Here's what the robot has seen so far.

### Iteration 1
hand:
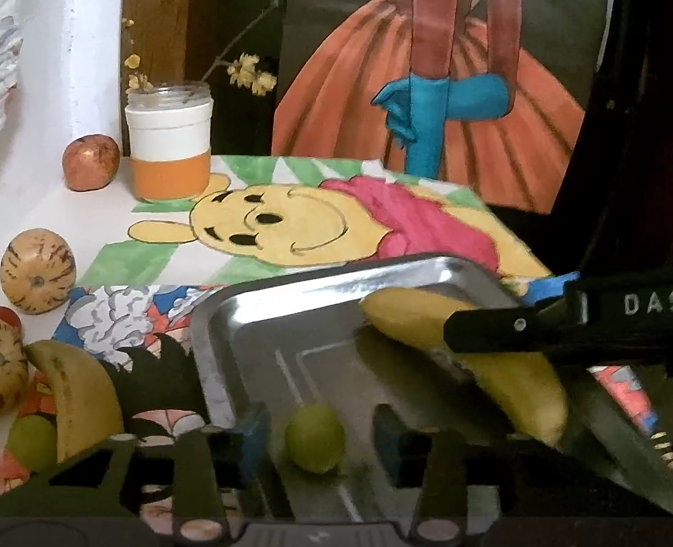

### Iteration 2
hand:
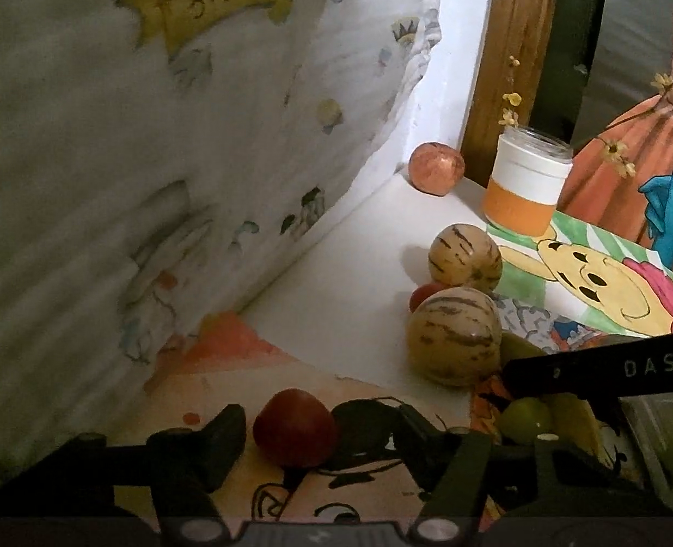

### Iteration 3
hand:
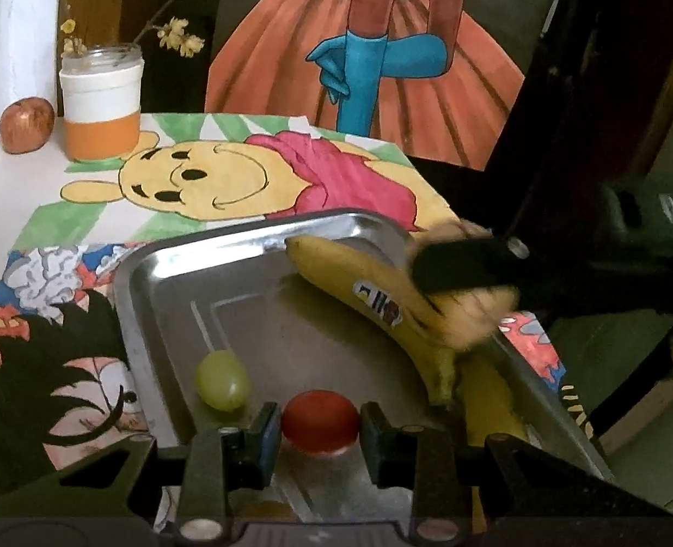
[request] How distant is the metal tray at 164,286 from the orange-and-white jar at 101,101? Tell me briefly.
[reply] The distance is about 8.2 in.
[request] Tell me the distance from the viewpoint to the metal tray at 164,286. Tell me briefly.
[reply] It's roughly 8.9 in from the lens.
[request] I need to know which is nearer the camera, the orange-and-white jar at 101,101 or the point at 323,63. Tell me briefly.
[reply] It looks like the orange-and-white jar at 101,101 is nearer.
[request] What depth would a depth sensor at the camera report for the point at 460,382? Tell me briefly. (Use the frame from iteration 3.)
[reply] Estimated at 7.7 in.
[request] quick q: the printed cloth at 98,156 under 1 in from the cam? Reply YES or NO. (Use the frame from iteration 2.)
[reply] NO.
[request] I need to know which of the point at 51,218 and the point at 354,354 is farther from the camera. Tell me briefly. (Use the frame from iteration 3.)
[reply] The point at 51,218 is more distant.
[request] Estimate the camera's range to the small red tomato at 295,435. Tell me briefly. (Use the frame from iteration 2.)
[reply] Close to 5.5 in.
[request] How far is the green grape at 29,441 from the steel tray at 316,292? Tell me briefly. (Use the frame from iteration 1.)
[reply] ~7.1 in
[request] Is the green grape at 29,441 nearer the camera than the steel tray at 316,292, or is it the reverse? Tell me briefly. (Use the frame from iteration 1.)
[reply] It looks like the green grape is nearer.
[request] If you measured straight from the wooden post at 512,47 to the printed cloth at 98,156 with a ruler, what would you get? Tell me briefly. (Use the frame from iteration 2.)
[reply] Best guess: 19.0 in.
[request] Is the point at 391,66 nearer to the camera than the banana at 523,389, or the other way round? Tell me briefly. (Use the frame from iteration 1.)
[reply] Looks like the banana at 523,389.
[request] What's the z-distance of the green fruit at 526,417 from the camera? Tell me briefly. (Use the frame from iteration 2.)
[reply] Depth: 6.5 in.
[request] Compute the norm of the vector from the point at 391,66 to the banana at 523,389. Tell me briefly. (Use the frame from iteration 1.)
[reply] Around 23.5 in.
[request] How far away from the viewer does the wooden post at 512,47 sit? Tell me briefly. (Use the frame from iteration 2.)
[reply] About 15.6 in from the camera.
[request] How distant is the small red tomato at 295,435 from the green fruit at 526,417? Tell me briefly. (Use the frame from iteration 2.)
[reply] It's about 4.3 in.
